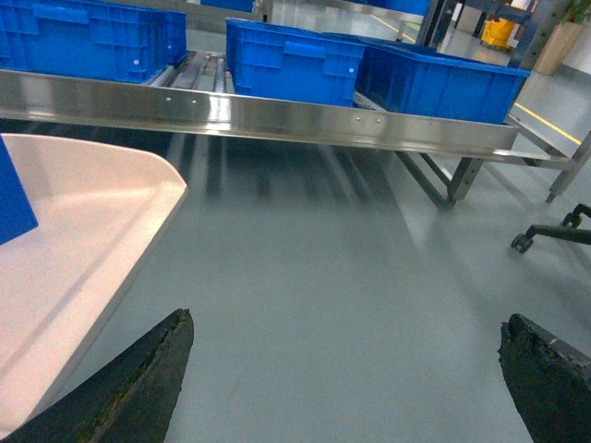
Is the gripper currently to the right of the large blue plastic crate @ (17, 217), so that it must move left? -> yes
The large blue plastic crate @ (17, 217): still ahead of the fingertips after they advance 0.08 m in the direction they face? -> yes
